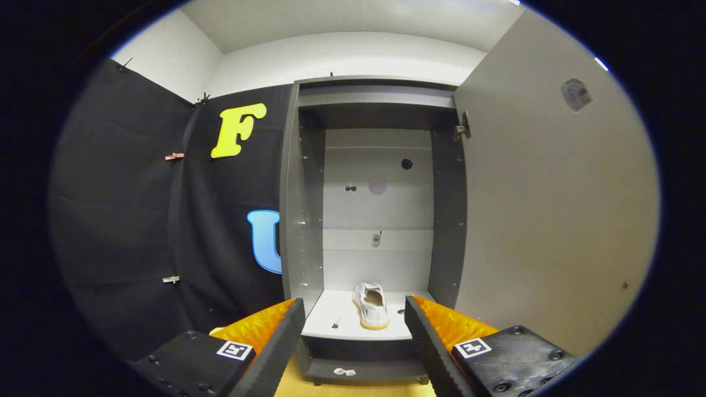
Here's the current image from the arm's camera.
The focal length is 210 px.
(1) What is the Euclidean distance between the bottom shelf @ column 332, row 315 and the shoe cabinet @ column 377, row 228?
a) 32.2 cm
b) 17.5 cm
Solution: a) 32.2 cm
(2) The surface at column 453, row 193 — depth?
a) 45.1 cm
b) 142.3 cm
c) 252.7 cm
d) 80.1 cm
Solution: a) 45.1 cm
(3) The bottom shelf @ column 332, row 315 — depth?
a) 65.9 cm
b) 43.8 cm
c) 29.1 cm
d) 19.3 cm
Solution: b) 43.8 cm
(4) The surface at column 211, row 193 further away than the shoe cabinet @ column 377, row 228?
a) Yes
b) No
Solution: a) Yes
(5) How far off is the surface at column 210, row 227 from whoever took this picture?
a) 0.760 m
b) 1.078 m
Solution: a) 0.760 m
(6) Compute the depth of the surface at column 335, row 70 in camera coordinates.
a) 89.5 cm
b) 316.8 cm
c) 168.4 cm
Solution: a) 89.5 cm
